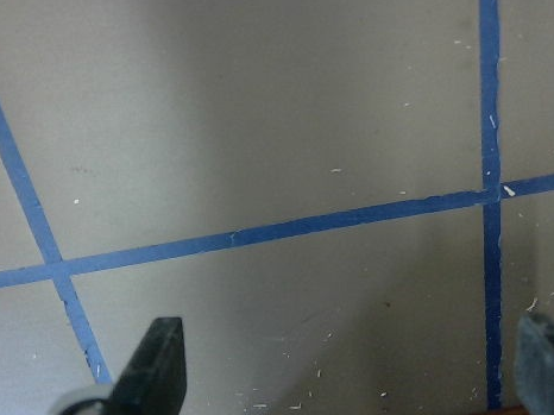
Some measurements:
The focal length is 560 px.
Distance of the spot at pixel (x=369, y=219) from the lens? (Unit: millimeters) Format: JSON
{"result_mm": 301}
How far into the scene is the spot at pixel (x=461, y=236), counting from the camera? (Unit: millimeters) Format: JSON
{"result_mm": 306}
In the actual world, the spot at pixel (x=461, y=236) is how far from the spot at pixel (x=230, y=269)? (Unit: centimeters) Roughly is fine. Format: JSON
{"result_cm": 13}
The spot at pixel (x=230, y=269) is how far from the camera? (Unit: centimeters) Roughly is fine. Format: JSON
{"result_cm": 32}
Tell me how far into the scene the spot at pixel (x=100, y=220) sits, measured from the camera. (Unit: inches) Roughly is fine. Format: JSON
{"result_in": 12}
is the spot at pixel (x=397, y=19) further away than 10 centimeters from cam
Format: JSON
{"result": true}
